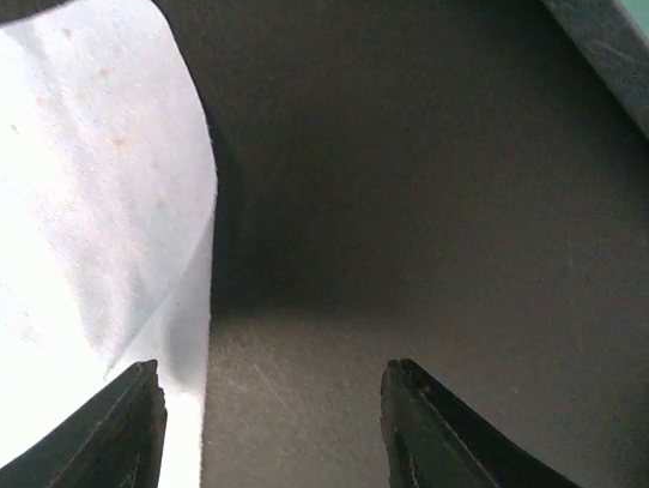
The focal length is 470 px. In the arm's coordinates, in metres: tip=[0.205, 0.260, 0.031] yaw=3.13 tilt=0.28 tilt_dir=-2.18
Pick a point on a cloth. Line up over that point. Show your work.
Cloth: pixel (48, 167)
Spot straight below the gripper: (259, 333)
Error right in the image ≈ -0.046 m
Error up in the image ≈ 0.043 m
Image right, in the arm's axes = (cos(yaw), sin(yaw)) = (cos(3.13), sin(3.13)) = (-1.000, 0.012)
Image up, in the arm's axes = (-sin(yaw), cos(yaw)) = (-0.012, -1.000)
Move = error right × image right + error up × image up = -0.046 × (-1.000, 0.012) + 0.043 × (-0.012, -1.000) = (0.045, -0.044) m
Goal = tip + move = (0.205, 0.260) + (0.045, -0.044) = (0.250, 0.216) m
Length of the move = √(0.045² + (-0.044)²) = 0.063 m
Lined up before moving (within 0.02 m)? 0.063 ≥ 0.02, so no
